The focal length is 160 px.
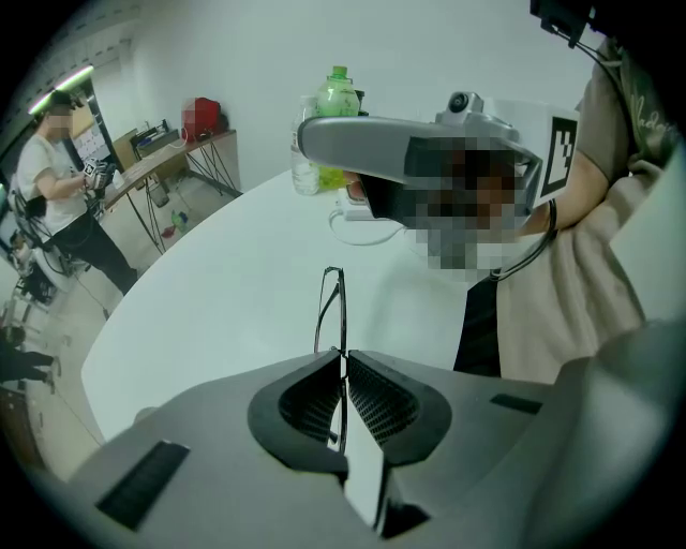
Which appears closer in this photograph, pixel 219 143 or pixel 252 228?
pixel 252 228

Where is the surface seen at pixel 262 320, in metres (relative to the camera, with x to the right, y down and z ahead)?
(-0.120, 0.070, 0.225)

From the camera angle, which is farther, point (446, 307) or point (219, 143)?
point (219, 143)

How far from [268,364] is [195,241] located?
0.297 meters

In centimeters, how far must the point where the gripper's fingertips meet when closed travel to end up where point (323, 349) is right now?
12.7

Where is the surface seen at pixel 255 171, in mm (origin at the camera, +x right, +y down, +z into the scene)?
(-686, -817, 1078)

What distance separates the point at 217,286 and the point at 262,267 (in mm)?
86

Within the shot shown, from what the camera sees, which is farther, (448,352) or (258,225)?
(258,225)

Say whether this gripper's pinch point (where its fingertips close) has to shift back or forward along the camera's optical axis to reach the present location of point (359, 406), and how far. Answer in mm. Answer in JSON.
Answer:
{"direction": "back", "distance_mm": 21}

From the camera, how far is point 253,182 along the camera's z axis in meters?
1.195

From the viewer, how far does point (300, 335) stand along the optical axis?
22.4 cm

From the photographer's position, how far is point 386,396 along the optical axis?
66 mm

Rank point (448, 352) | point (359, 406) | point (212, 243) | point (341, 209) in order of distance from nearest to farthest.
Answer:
point (359, 406)
point (448, 352)
point (212, 243)
point (341, 209)

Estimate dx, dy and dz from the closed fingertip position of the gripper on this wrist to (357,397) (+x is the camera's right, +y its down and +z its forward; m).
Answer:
(0.002, 0.027, -0.019)

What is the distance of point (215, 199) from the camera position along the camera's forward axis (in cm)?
140.4

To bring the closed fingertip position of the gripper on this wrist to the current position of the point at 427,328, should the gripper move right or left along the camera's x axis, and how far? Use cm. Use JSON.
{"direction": "right", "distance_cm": 14.0}

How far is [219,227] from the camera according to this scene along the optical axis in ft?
0.990

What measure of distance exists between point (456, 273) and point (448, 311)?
0.107m

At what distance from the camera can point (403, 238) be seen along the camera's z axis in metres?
0.361

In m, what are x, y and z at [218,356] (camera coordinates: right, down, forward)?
(-0.178, 0.120, 0.186)

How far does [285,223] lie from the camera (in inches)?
13.09

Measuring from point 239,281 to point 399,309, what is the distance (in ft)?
0.913

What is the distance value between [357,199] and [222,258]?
1.000 ft

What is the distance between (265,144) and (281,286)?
1.145 metres

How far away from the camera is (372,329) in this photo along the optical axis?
9.60 inches

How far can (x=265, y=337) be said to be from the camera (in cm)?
21.4

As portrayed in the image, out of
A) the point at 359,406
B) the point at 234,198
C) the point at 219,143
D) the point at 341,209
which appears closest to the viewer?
the point at 359,406
